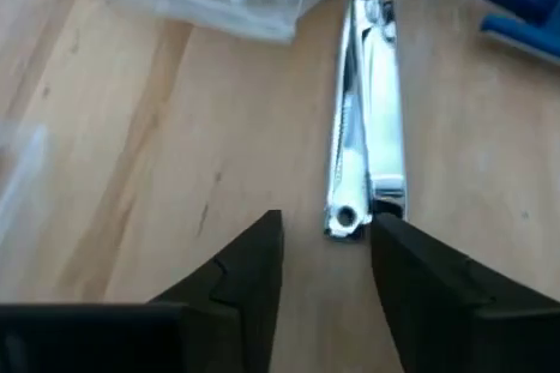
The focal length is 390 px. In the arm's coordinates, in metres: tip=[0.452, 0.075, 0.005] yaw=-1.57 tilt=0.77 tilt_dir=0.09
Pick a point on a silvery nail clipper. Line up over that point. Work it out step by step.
Silvery nail clipper: at (366, 164)
Spot straight below the gripper: (325, 224)
Gap right in the picture ~ 0.012 m
Gap up in the picture ~ 0.017 m
Picture right, in the arm's axes = (cos(yaw), sin(yaw)) = (cos(-1.57), sin(-1.57)) = (0.001, -1.000)
Picture up, in the arm's axes = (-sin(yaw), cos(yaw)) = (1.000, 0.001)
Move = gap right * picture right + gap up * picture up = 0.012 * (0.001, -1.000) + 0.017 * (1.000, 0.001) = (0.017, -0.012) m
Target = tip + move = (0.452, 0.075) + (0.017, -0.012) = (0.469, 0.063) m
Distance to move = sqrt(0.017**2 + (-0.012)**2) = 0.021 m
Lined up already (within 0.02 m)? 0.021 >= 0.02, so no
